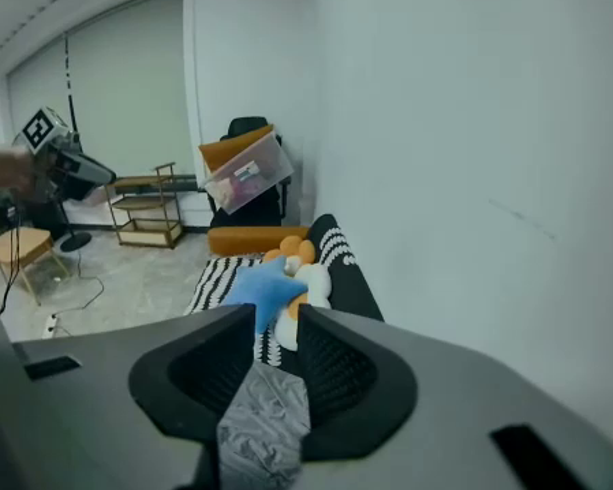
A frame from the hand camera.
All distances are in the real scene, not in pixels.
> Estimate the distance that separates the point at (438,213) and the point at (404,249). Reply in plain English.
~12.5cm
> dist the point at (164,273) to the point at (384,67)? Reply in plain English.
Straight line: 190.2cm.
> Camera distance of the point at (164,273)? Reply in plain English.
149.9cm from the camera.
> How much distance separates the camera from the point at (418,179)? Reply in plain English.
35.4cm, roughly.
> What's the 3D distance the point at (231,310) to the point at (418,179)? Reply in plain English.
38.6cm or so.
> With the point at (231,310) as zero, what's the depth of the point at (384,67)? Reply in plain English.
Roughly 28.1cm.
> Along the viewing direction, how far away is the point at (404,249)? Reply in plain English.
The point at (404,249) sits about 42.1cm away.
